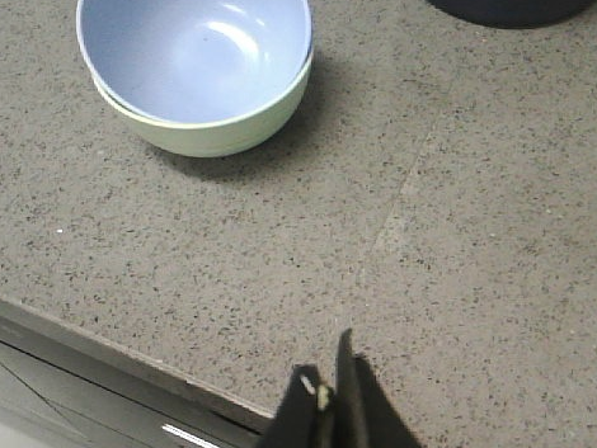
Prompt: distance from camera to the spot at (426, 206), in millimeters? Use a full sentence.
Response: The camera is separated from the spot at (426, 206) by 375 millimeters.

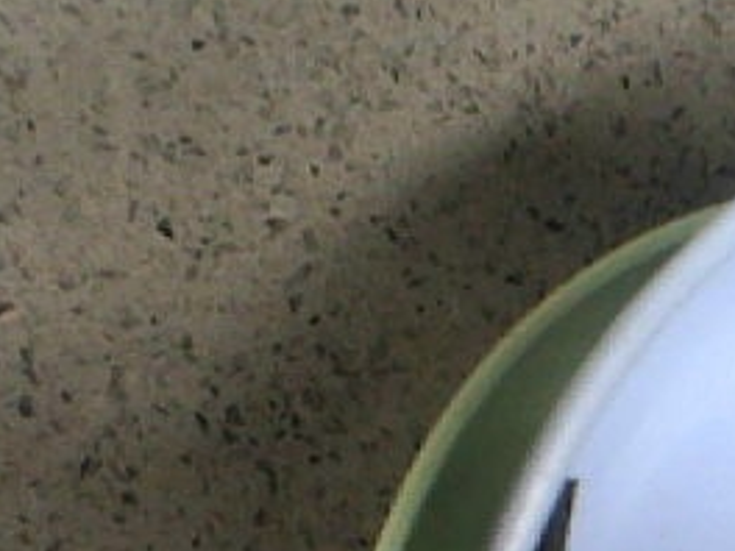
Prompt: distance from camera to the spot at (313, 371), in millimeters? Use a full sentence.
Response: The camera is separated from the spot at (313, 371) by 207 millimeters.

